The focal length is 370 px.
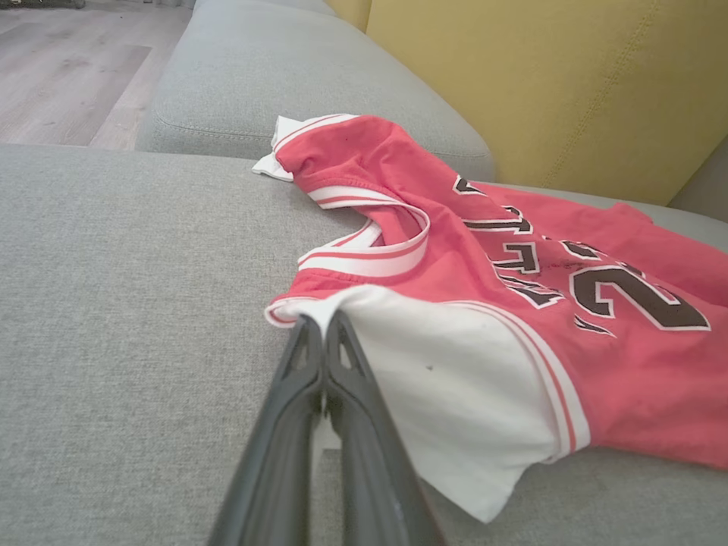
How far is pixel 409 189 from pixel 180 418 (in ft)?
0.707

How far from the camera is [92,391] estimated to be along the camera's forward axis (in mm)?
142

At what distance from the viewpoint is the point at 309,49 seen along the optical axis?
0.742 m

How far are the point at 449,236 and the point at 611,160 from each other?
48.4cm

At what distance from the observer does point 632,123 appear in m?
0.559

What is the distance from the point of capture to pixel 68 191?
24.3 centimetres

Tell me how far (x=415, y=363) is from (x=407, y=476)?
61 mm

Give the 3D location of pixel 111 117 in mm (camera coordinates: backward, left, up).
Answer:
(-1139, 829, 514)

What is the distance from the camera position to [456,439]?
0.429ft

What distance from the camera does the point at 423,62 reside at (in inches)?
37.43

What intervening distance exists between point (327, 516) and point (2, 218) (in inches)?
10.29

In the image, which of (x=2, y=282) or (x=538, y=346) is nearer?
(x=538, y=346)

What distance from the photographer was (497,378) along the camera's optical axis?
5.18 inches

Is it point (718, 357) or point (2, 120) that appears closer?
point (718, 357)

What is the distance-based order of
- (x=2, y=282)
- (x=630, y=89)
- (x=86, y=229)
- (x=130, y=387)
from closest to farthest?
(x=130, y=387)
(x=2, y=282)
(x=86, y=229)
(x=630, y=89)

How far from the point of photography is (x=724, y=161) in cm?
65.3

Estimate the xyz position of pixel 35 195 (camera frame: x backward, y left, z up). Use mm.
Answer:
(-233, 229, 55)

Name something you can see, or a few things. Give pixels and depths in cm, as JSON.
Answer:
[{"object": "yellow back cushion", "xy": [557, 75], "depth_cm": 58.1}]
